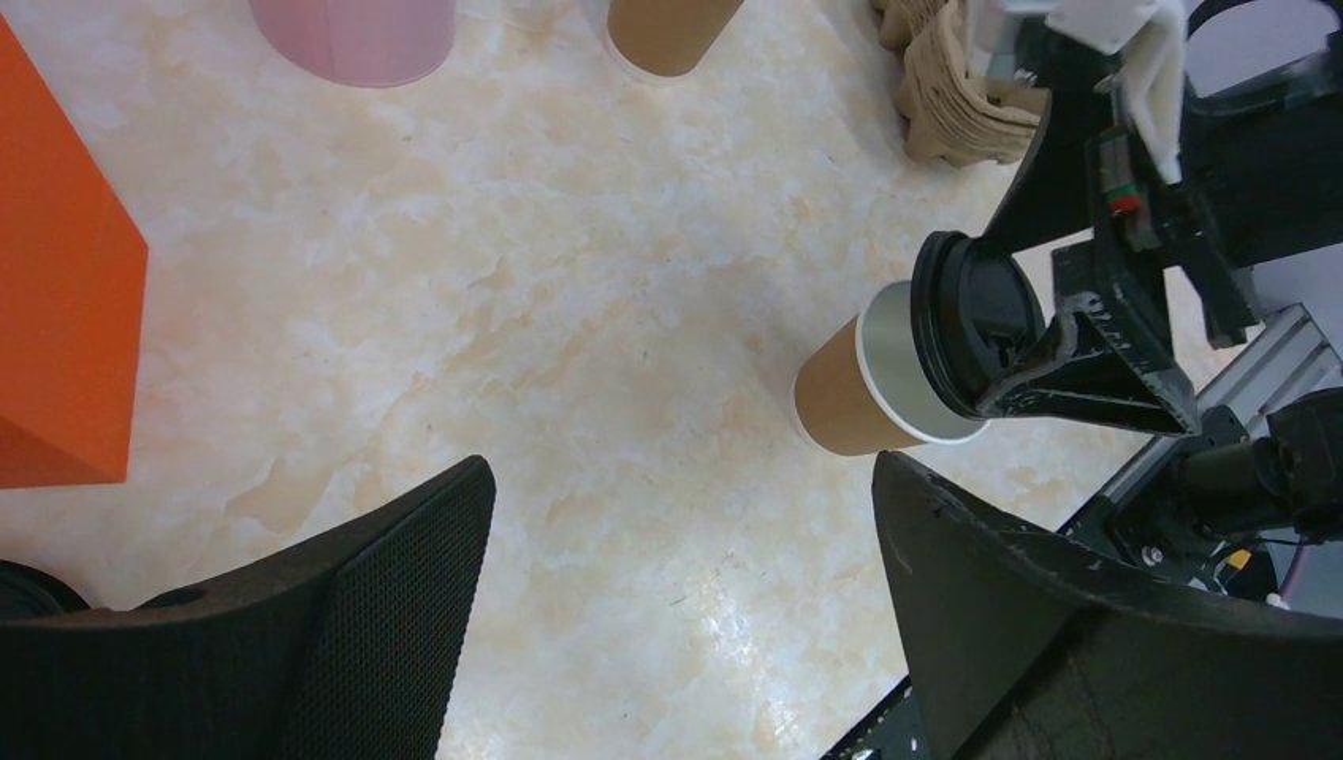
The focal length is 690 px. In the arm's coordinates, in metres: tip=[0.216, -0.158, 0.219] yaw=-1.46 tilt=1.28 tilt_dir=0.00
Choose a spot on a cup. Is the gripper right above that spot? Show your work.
Cup: pixel (371, 43)
Spot straight below the gripper: (531, 574)
Gap right in the picture ~ -0.111 m
Gap up in the picture ~ 0.257 m
Picture right, in the arm's axes = (cos(yaw), sin(yaw)) = (cos(-1.46), sin(-1.46)) = (0.111, -0.994)
Picture up, in the arm's axes = (-sin(yaw), cos(yaw)) = (0.994, 0.111)
Move = gap right * picture right + gap up * picture up = -0.111 * (0.111, -0.994) + 0.257 * (0.994, 0.111) = (0.243, 0.139) m
New position = tip + move = (0.216, -0.158) + (0.243, 0.139) = (0.459, -0.019) m
Length of the move = sqrt(0.243**2 + 0.139**2) = 0.280 m
Lined up (within 0.02 m)? 0.280 >= 0.02, so no
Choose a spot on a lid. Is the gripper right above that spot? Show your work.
Lid: pixel (976, 317)
Spot straight below the gripper: (531, 574)
Gap right in the picture ~ 0.166 m
Gap up in the picture ~ 0.102 m
Picture right, in the arm's axes = (cos(yaw), sin(yaw)) = (cos(-1.46), sin(-1.46)) = (0.111, -0.994)
Picture up, in the arm's axes = (-sin(yaw), cos(yaw)) = (0.994, 0.111)
Move = gap right * picture right + gap up * picture up = 0.166 * (0.111, -0.994) + 0.102 * (0.994, 0.111) = (0.120, -0.154) m
New position = tip + move = (0.216, -0.158) + (0.120, -0.154) = (0.336, -0.312) m
Length of the move = sqrt(0.120**2 + (-0.154)**2) = 0.195 m
Lined up (within 0.02 m)? 0.195 >= 0.02, so no
